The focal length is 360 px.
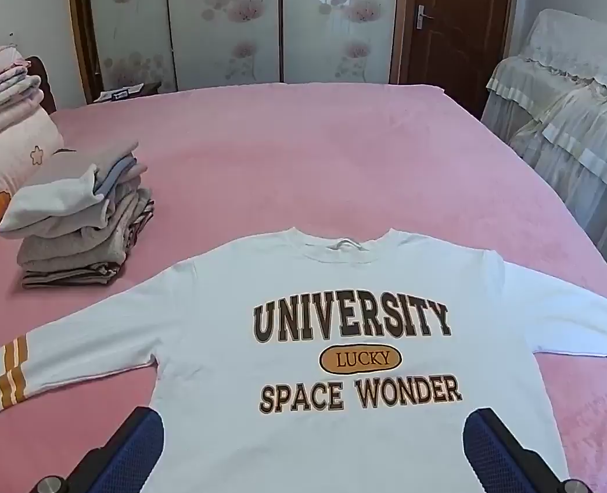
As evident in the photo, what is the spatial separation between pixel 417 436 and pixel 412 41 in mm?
2940

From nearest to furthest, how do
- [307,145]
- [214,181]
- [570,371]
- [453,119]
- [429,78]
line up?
[570,371] → [214,181] → [307,145] → [453,119] → [429,78]

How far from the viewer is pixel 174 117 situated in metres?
1.25

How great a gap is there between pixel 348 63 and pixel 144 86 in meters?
1.27

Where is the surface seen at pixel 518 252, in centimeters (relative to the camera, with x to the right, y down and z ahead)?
(39.4, -0.3, 57.9)

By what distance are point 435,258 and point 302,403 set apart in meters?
0.33

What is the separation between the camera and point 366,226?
63.3cm

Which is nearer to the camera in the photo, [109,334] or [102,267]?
[109,334]

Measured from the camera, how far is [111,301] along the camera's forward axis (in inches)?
19.54

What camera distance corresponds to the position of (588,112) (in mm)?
1033

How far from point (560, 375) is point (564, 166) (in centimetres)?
120.9

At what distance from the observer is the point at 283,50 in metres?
2.03

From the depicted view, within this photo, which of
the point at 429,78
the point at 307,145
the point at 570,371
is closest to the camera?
the point at 570,371

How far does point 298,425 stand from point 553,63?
78.22 inches

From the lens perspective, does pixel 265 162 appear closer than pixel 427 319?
No

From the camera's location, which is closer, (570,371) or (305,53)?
(570,371)

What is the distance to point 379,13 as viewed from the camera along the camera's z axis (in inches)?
73.40

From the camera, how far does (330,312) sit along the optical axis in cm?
47.0

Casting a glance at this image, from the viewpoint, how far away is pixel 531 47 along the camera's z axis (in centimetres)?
149.6

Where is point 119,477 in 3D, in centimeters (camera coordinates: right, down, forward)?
(-5.0, 5.8, 7.1)

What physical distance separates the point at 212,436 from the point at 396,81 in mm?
2341

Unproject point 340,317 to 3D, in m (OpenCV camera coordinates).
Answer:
(0.049, 0.092, 0.461)

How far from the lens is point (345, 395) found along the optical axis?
37.2 cm
